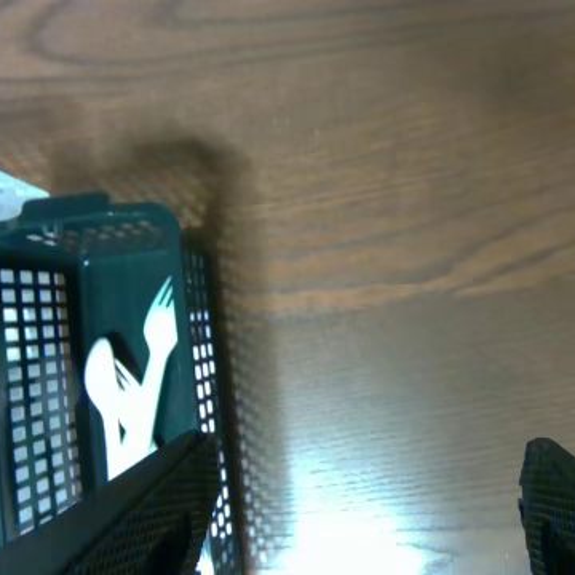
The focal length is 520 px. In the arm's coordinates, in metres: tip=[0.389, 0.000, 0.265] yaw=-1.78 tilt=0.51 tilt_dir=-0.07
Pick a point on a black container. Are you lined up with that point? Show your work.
Black container: at (80, 257)
Going straight down, the gripper lands at: (396, 364)
Error right in the picture ~ -0.229 m
Error up in the picture ~ 0.074 m
Picture right, in the arm's axes = (cos(yaw), sin(yaw)) = (cos(-1.78), sin(-1.78)) = (-0.208, -0.978)
Picture up, in the arm's axes = (-sin(yaw), cos(yaw)) = (0.978, -0.208)
Move = error right * picture right + error up * picture up = -0.229 * (-0.208, -0.978) + 0.074 * (0.978, -0.208) = (0.120, 0.209) m
Target = tip + move = (0.389, 0.000) + (0.120, 0.209) = (0.509, 0.209) m
Distance to move = sqrt(0.120**2 + 0.209**2) = 0.241 m
Lined up (within 0.02 m)? 0.241 >= 0.02, so no
